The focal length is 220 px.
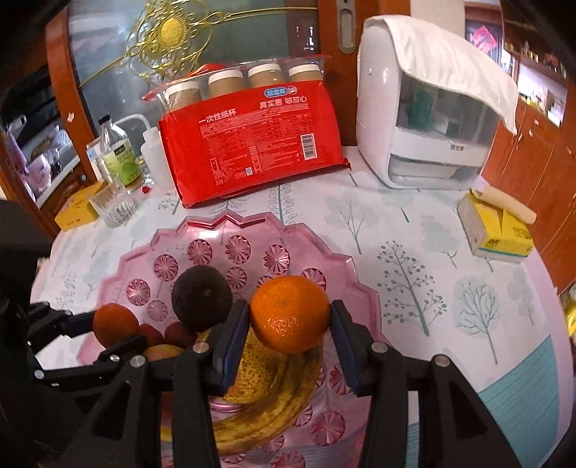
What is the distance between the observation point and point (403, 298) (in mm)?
217

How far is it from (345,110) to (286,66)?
6.82 inches

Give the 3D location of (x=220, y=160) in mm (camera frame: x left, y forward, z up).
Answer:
(98, 289, 126)

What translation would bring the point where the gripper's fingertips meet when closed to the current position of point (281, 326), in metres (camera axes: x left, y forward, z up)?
(0.005, -0.028, -0.001)

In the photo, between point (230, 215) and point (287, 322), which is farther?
point (230, 215)

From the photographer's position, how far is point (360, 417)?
10.3 centimetres

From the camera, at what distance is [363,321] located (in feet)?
0.485

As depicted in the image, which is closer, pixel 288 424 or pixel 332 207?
pixel 288 424

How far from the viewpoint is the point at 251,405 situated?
12.7 cm

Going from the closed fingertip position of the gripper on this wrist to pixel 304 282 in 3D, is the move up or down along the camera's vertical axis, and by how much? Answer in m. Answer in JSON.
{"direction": "up", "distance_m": 0.018}

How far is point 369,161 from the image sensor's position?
357mm

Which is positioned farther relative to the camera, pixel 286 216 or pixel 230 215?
pixel 286 216

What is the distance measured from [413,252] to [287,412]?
23.7 cm

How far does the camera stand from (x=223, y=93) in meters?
0.252

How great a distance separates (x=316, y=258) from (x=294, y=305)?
0.293ft

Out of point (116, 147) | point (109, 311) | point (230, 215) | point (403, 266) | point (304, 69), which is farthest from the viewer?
point (116, 147)

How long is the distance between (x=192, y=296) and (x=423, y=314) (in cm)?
22.8

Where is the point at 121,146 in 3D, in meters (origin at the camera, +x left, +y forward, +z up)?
(0.355, 0.330, 0.216)

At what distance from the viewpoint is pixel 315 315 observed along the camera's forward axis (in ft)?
0.345

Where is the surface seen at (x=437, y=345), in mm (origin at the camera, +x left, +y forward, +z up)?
(-157, 176, -103)

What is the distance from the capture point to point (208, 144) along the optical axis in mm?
273

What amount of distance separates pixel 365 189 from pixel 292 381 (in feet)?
1.011

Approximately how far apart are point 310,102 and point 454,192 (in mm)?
314

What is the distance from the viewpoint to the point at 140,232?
315 millimetres

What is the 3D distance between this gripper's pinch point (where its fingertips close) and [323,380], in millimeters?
74

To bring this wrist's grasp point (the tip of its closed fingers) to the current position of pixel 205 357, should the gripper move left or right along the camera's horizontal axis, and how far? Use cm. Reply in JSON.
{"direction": "left", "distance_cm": 3.3}

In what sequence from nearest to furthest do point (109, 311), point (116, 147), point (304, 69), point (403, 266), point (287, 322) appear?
point (287, 322) → point (109, 311) → point (403, 266) → point (304, 69) → point (116, 147)
